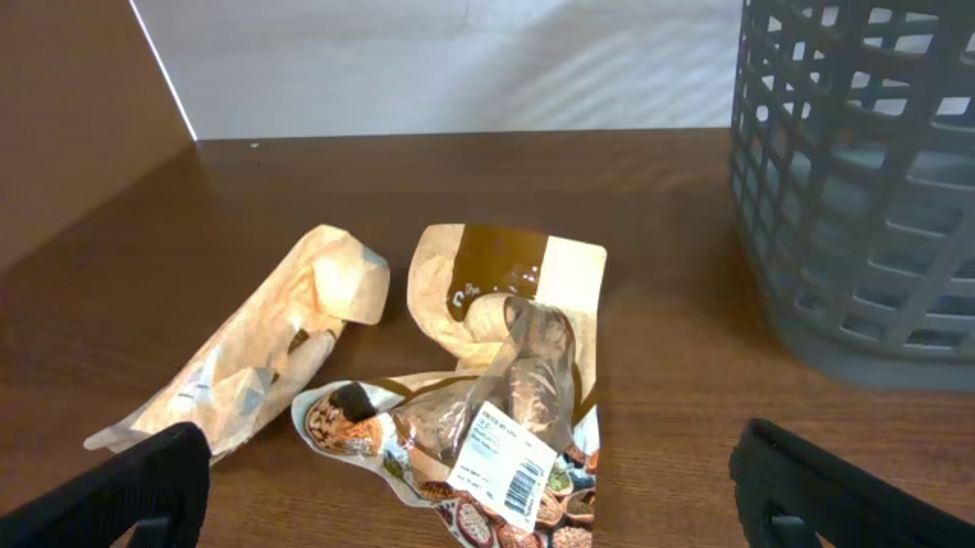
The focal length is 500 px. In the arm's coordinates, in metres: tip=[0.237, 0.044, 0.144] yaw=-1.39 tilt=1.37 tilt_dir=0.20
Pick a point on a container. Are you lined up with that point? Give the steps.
Container: pixel (853, 183)
Where the gripper would land if it went straight down: below the image
Offset right in the image ≈ 0.160 m
Offset up in the image ≈ 0.143 m
Image right, in the arm's axes = (cos(yaw), sin(yaw)) = (cos(-1.39), sin(-1.39)) = (0.180, -0.984)
Image up, in the arm's axes = (-sin(yaw), cos(yaw)) = (0.984, 0.180)
Move = offset right × image right + offset up × image up = 0.160 × (0.180, -0.984) + 0.143 × (0.984, 0.180) = (0.170, -0.132) m
New position = tip + move = (0.237, 0.044) + (0.170, -0.132) = (0.407, -0.088) m
Length of the move = √(0.170² + (-0.132)²) = 0.215 m
Lined up (within 0.02 m)? 0.215 ≥ 0.02, so no
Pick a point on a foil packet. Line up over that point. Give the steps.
Foil packet: pixel (488, 443)
Where the gripper would land if it went straight down: below the image
Offset right in the image ≈ -0.009 m
Offset up in the image ≈ 0.075 m
Image right, in the arm's axes = (cos(yaw), sin(yaw)) = (cos(-1.39), sin(-1.39)) = (0.180, -0.984)
Image up, in the arm's axes = (-sin(yaw), cos(yaw)) = (0.984, 0.180)
Move = offset right × image right + offset up × image up = -0.009 × (0.180, -0.984) + 0.075 × (0.984, 0.180) = (0.072, 0.022) m
New position = tip + move = (0.237, 0.044) + (0.072, 0.022) = (0.309, 0.066) m
Length of the move = √(0.072² + 0.022²) = 0.075 m
Lined up already (within 0.02 m)? 0.075 ≥ 0.02, so no
